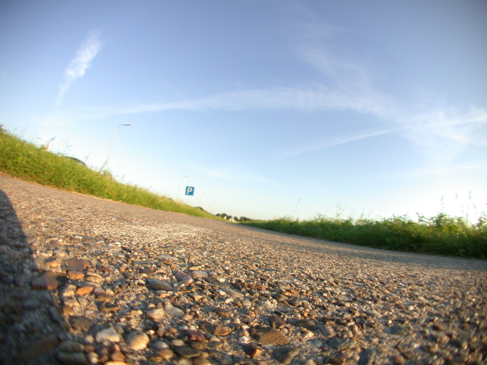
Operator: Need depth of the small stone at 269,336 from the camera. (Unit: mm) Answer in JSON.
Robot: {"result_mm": 165}
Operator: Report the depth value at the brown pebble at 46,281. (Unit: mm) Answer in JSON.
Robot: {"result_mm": 168}
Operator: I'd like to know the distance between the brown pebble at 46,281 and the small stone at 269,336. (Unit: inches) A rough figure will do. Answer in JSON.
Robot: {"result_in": 5}
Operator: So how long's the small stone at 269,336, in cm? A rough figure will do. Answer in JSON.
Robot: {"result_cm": 2}
